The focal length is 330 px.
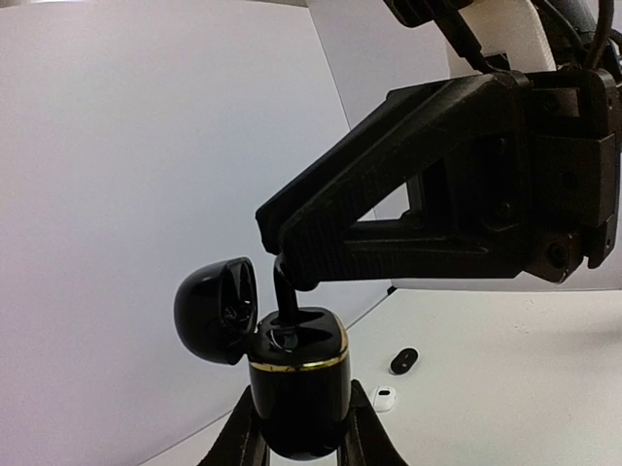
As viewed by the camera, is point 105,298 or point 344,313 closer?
point 105,298

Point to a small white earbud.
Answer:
(385, 398)

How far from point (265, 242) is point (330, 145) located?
2.670 feet

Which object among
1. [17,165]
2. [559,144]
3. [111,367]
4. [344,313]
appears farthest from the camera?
[344,313]

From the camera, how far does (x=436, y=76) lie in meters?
0.703

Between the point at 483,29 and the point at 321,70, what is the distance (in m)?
0.869

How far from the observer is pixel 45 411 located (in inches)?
15.04

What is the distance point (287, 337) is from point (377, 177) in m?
0.046

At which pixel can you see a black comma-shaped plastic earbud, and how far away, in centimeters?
(284, 296), 8.9 centimeters

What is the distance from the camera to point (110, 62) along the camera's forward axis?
50.6cm

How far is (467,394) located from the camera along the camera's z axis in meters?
0.437

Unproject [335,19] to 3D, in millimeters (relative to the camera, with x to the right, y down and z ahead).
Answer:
(99, -605, 833)

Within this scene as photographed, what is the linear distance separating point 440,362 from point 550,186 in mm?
564

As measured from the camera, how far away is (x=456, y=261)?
9.3 cm

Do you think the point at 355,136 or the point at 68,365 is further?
the point at 68,365

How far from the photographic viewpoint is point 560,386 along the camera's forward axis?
1.159 ft

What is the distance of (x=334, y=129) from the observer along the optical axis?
895mm

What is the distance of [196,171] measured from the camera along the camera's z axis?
2.039 ft

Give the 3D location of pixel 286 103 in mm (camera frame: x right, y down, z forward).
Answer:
(-39, -309, 786)

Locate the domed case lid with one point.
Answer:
(214, 310)
